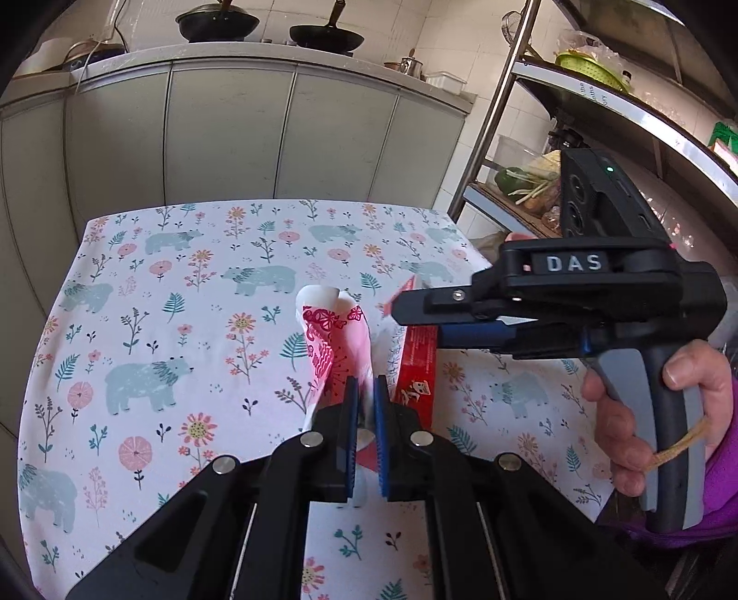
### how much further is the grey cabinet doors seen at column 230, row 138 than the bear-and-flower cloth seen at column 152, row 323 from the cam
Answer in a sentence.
The distance from the camera to the grey cabinet doors seen at column 230, row 138 exceeds that to the bear-and-flower cloth seen at column 152, row 323 by 53.3 centimeters.

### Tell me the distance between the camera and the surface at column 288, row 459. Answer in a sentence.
The camera depth at the surface at column 288, row 459 is 7.0 centimeters.

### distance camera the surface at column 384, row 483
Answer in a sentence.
The range from the camera to the surface at column 384, row 483 is 6.9 centimeters.

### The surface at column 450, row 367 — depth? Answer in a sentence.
The depth of the surface at column 450, row 367 is 21.8 centimeters.

